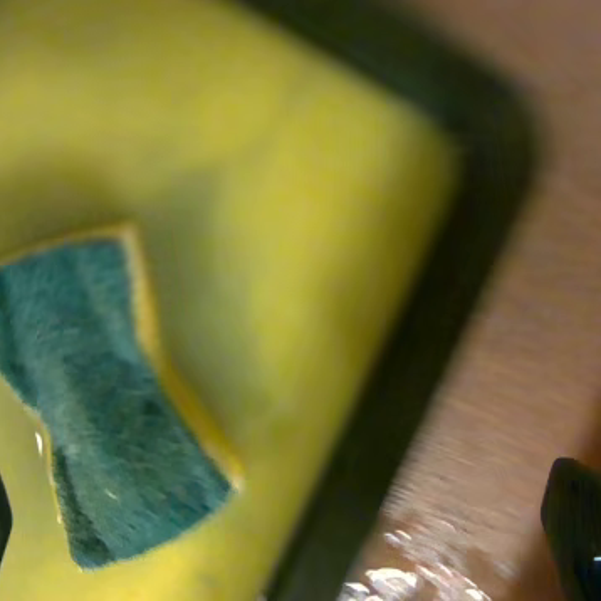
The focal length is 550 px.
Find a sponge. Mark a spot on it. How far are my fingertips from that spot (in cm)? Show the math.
Where the fingertips would meet: pixel (275, 493), depth ≈ 9.5 cm
Sponge: pixel (56, 313), depth ≈ 14.7 cm
Ahead = object depth − fingertip depth = 14.7 − 9.5 = 5.2 cm
Right of the fingertips ≈ -6.0 cm
Down from the fingertips ≈ -3.0 cm
Total distance = √(ahead² + right² + down²) = √(5.2² + (-6.0)² + (-3.0)²) = 8.5 cm
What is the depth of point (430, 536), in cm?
21.0
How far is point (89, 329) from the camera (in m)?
0.151
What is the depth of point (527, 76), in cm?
20.5
